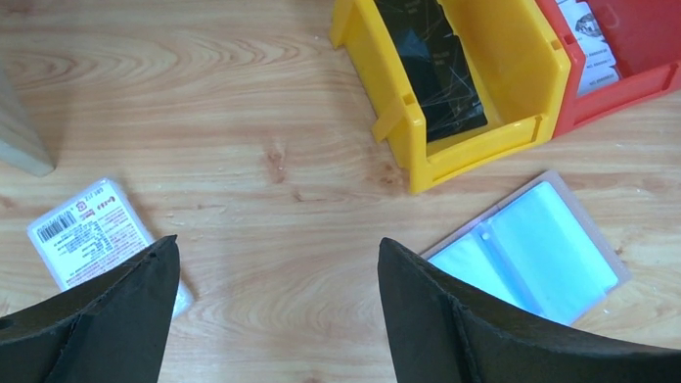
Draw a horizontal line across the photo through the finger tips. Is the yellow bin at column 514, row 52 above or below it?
above

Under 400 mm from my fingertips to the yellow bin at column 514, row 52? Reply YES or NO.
YES

